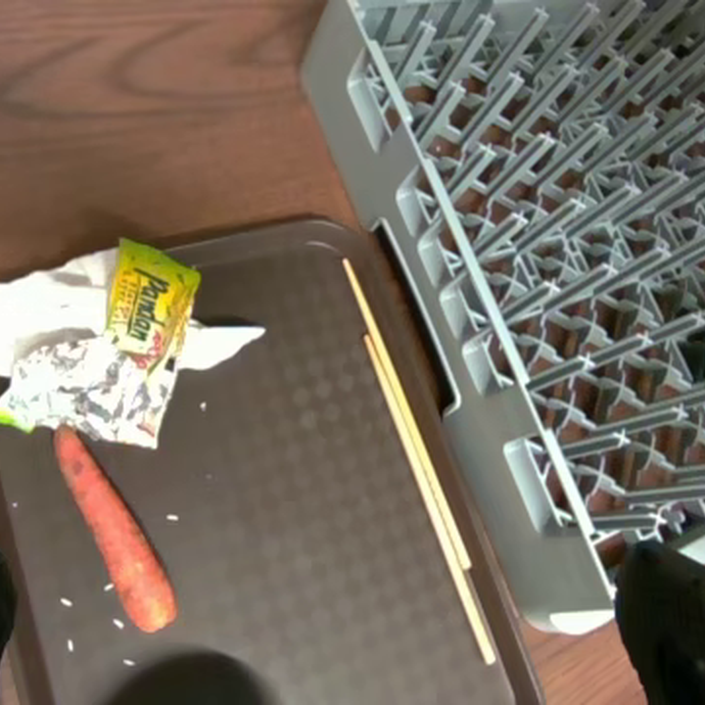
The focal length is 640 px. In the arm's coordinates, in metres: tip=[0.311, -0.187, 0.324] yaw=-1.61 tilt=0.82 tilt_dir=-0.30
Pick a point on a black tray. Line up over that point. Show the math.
Black tray: pixel (300, 555)
Spot straight below the gripper: (168, 570)
Gap right in the image ≈ 0.084 m
Gap up in the image ≈ 0.010 m
Image right, in the arm's axes = (cos(yaw), sin(yaw)) = (cos(-1.61), sin(-1.61)) = (-0.039, -0.999)
Image up, in the arm's axes = (-sin(yaw), cos(yaw)) = (0.999, -0.039)
Move = gap right × image right + gap up × image up = 0.084 × (-0.039, -0.999) + 0.010 × (0.999, -0.039) = (0.007, -0.084) m
New position = tip + move = (0.311, -0.187) + (0.007, -0.084) = (0.318, -0.271) m
Length of the move = √(0.007² + (-0.084)²) = 0.084 m
Already lined up (within 0.02 m)? 0.084 ≥ 0.02, so no
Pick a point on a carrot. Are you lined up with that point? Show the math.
Carrot: pixel (143, 588)
Spot straight below the gripper: (168, 570)
Gap right in the image ≈ -0.015 m
Gap up in the image ≈ -0.011 m
Image right, in the arm's axes = (cos(yaw), sin(yaw)) = (cos(-1.61), sin(-1.61)) = (-0.039, -0.999)
Image up, in the arm's axes = (-sin(yaw), cos(yaw)) = (0.999, -0.039)
Move = gap right × image right + gap up × image up = -0.015 × (-0.039, -0.999) + (-0.011) × (0.999, -0.039) = (-0.010, 0.015) m
New position = tip + move = (0.311, -0.187) + (-0.010, 0.015) = (0.301, -0.172) m
Length of the move = √((-0.010)² + 0.015²) = 0.018 m
Lined up (within 0.02 m)? 0.018 < 0.02, so yes
